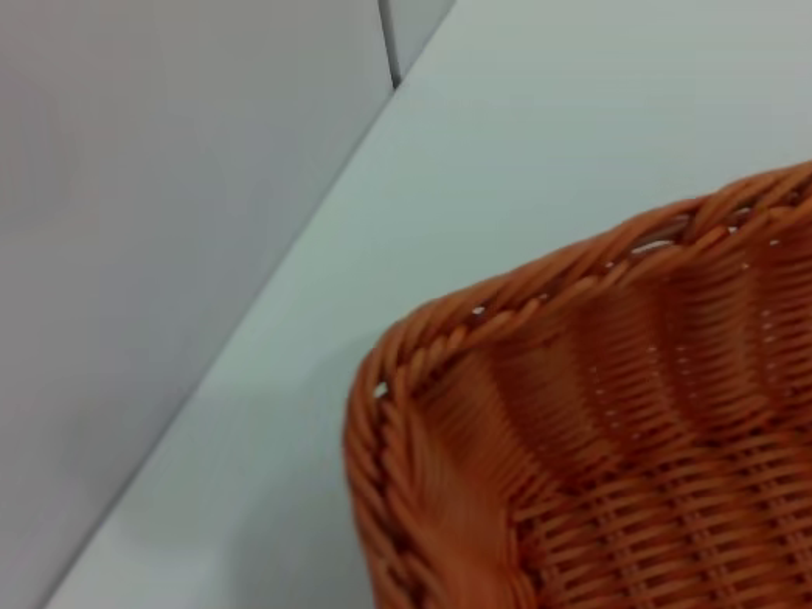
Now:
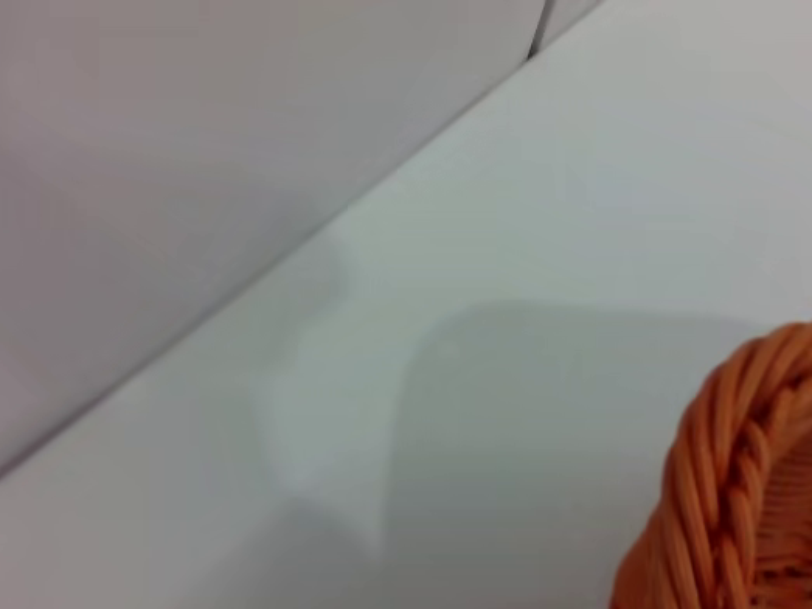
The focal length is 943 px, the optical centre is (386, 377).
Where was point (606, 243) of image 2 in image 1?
[516, 225]
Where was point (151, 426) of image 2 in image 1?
[174, 516]
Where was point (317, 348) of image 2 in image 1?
[296, 401]
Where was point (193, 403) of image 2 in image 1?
[204, 484]
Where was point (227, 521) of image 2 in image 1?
[263, 575]
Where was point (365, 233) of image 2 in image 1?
[306, 290]
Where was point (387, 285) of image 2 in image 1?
[339, 327]
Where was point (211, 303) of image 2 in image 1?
[192, 394]
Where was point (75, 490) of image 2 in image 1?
[125, 591]
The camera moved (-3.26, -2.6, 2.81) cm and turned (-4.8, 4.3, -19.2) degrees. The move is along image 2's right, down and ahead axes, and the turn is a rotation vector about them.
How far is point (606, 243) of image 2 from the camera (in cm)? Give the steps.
In image 1: (516, 225)
Lens distortion: small
Corrected for the turn = (516, 225) rotated by (4.8, -4.3, 19.2) degrees = (503, 186)
Parallax in x = 503 − 606 = -103 px
Pixels from centre = 503 − 386 = 117 px
Depth = (focal length × move right − pixels from centre × move ahead) ÷ parallax = (943 × (-3.26) − 117 × 2.81) ÷ (-103) = (-3074.18 − 328.77) ÷ (-103) = -3402.95 ÷ (-103) = 33.0 cm
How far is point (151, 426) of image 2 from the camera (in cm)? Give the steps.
In image 1: (174, 516)
Lens distortion: small
Corrected for the turn = (174, 516) rotated by (4.8, -4.3, 19.2) degrees = (79, 349)
Parallax in y = 349 − 426 = -77 px
Pixels from centre = 349 − 377 = -28 px
Depth = (focal length × move down − pixels from centre × move ahead) ÷ parallax = (943 × (-2.6) − (-28) × 2.81) ÷ (-77) = (-2451.8 − (-78.68)) ÷ (-77) = -2373.12 ÷ (-77) = 30.8 cm
